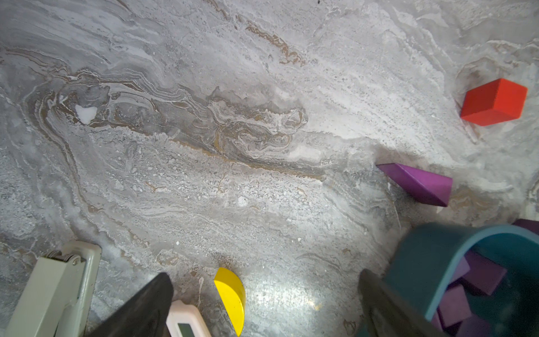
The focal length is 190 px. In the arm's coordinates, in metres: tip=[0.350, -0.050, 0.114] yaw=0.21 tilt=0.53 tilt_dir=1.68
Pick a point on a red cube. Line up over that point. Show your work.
Red cube: at (485, 103)
Where the gripper would land: (259, 230)
Gap right in the picture ~ 0.220 m
Gap up in the picture ~ 0.117 m
Picture right, in the arm's axes = (cos(yaw), sin(yaw)) = (cos(0.21), sin(0.21)) = (0.978, 0.208)
Picture up, in the arm's axes = (-sin(yaw), cos(yaw)) = (-0.208, 0.978)
Move = gap right * picture right + gap up * picture up = 0.220 * (0.978, 0.208) + 0.117 * (-0.208, 0.978) = (0.191, 0.160) m
Goal = tip + move = (0.350, -0.050) + (0.191, 0.160) = (0.541, 0.110) m
Distance to move = sqrt(0.191**2 + 0.160**2) = 0.249 m
Lined up before moving (within 0.02 m)? 0.249 >= 0.02, so no
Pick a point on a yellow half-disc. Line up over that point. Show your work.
Yellow half-disc: at (231, 289)
Where the gripper would land: (259, 230)
Gap right in the picture ~ -0.027 m
Gap up in the picture ~ -0.043 m
Picture right, in the arm's axes = (cos(yaw), sin(yaw)) = (cos(0.21), sin(0.21)) = (0.978, 0.208)
Picture up, in the arm's axes = (-sin(yaw), cos(yaw)) = (-0.208, 0.978)
Move = gap right * picture right + gap up * picture up = -0.027 * (0.978, 0.208) + (-0.043) * (-0.208, 0.978) = (-0.017, -0.048) m
Goal = tip + move = (0.350, -0.050) + (-0.017, -0.048) = (0.333, -0.098) m
Distance to move = sqrt((-0.017)**2 + (-0.048)**2) = 0.051 m
Lined up before moving (within 0.02 m)? 0.051 >= 0.02, so no
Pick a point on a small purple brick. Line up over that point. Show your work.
Small purple brick: at (481, 280)
Where the gripper would land: (259, 230)
Gap right in the picture ~ 0.207 m
Gap up in the picture ~ -0.040 m
Picture right, in the arm's axes = (cos(yaw), sin(yaw)) = (cos(0.21), sin(0.21)) = (0.978, 0.208)
Picture up, in the arm's axes = (-sin(yaw), cos(yaw)) = (-0.208, 0.978)
Move = gap right * picture right + gap up * picture up = 0.207 * (0.978, 0.208) + (-0.040) * (-0.208, 0.978) = (0.211, 0.004) m
Goal = tip + move = (0.350, -0.050) + (0.211, 0.004) = (0.561, -0.046) m
Distance to move = sqrt(0.211**2 + 0.004**2) = 0.211 m
Lined up before moving (within 0.02 m)? 0.211 >= 0.02, so no
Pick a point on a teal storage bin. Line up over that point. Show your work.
Teal storage bin: at (431, 250)
Where the gripper would land: (259, 230)
Gap right in the picture ~ 0.141 m
Gap up in the picture ~ -0.007 m
Picture right, in the arm's axes = (cos(yaw), sin(yaw)) = (cos(0.21), sin(0.21)) = (0.978, 0.208)
Picture up, in the arm's axes = (-sin(yaw), cos(yaw)) = (-0.208, 0.978)
Move = gap right * picture right + gap up * picture up = 0.141 * (0.978, 0.208) + (-0.007) * (-0.208, 0.978) = (0.139, 0.022) m
Goal = tip + move = (0.350, -0.050) + (0.139, 0.022) = (0.489, -0.028) m
Distance to move = sqrt(0.139**2 + 0.022**2) = 0.141 m
Lined up before moving (within 0.02 m)? 0.141 >= 0.02, so no
